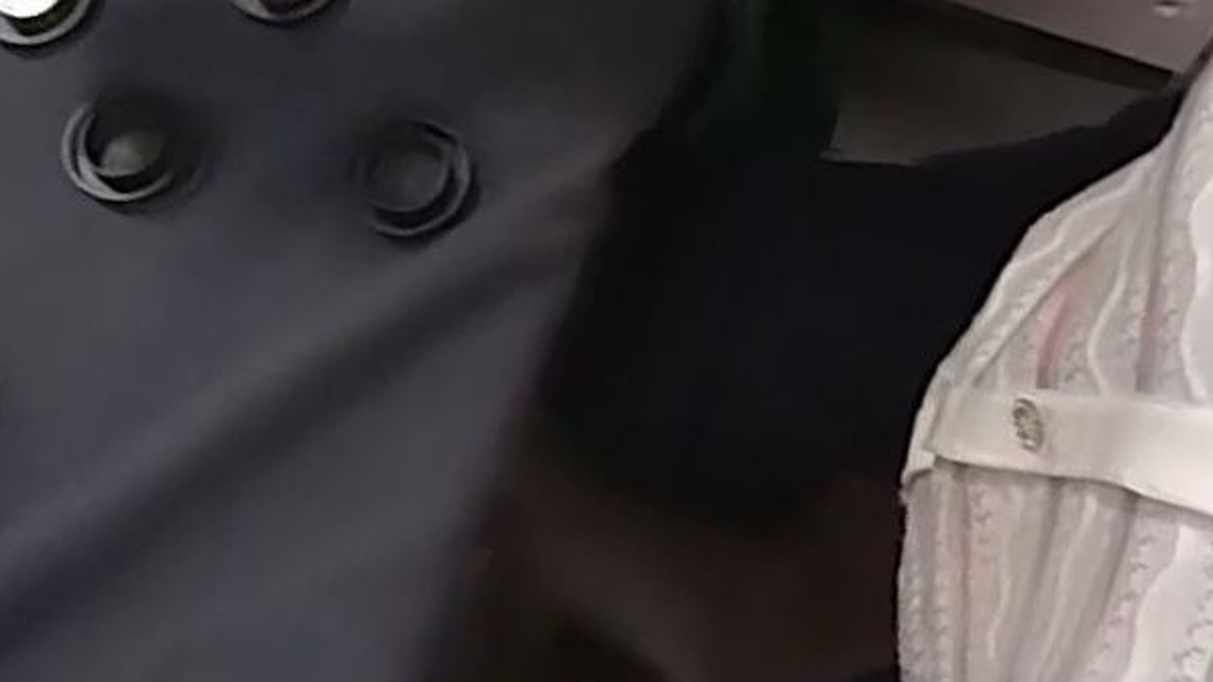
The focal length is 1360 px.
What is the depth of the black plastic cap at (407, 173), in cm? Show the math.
Opposite edges: (414, 119), (414, 241)
Real size ≈ 3.3 cm
Size in pixels = 241 - 119 = 122 px
Distance = focal length · real size / size in pixels = 1360 · 3.3 / 122 = 36.8 cm
